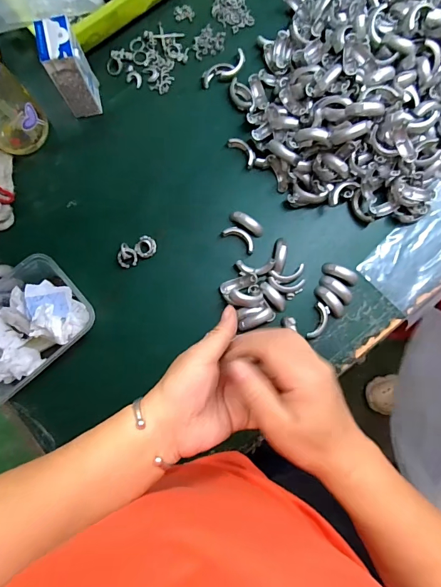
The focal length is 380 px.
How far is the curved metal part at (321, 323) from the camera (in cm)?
50.0
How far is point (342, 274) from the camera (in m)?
0.49
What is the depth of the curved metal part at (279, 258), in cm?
50.8
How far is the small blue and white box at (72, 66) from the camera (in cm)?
47.8
